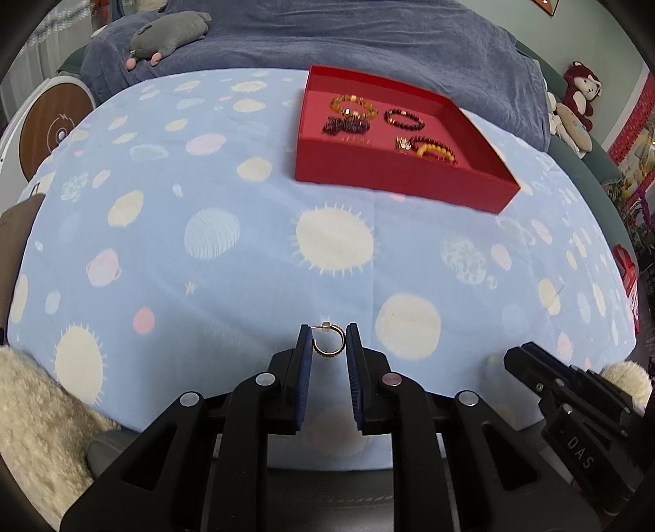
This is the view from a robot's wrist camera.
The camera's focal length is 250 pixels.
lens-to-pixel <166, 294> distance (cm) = 14.7
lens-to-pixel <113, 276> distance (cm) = 14.4
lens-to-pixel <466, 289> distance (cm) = 18.9
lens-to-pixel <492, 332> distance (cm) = 17.2
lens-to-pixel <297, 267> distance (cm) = 17.5
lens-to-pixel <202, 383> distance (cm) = 12.5
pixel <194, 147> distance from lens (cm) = 22.9
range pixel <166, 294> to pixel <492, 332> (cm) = 25.2
